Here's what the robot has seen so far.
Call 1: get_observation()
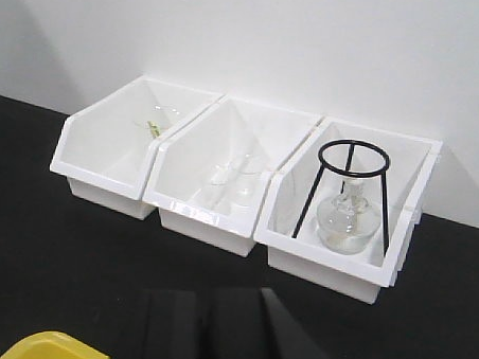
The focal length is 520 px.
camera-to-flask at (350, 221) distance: 26.5 inches.
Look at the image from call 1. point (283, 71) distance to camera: 29.7 inches.
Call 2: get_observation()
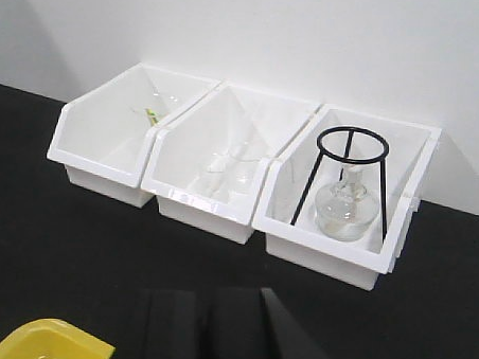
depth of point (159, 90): 33.8 inches.
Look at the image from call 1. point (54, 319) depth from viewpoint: 22.4 inches.
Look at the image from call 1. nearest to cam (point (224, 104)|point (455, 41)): Point (455, 41).
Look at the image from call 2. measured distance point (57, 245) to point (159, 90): 12.8 inches.
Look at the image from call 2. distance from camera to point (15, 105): 38.4 inches.
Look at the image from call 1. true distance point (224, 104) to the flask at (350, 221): 10.3 inches.
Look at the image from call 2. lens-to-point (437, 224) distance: 28.2 inches.
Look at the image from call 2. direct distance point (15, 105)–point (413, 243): 29.3 inches.
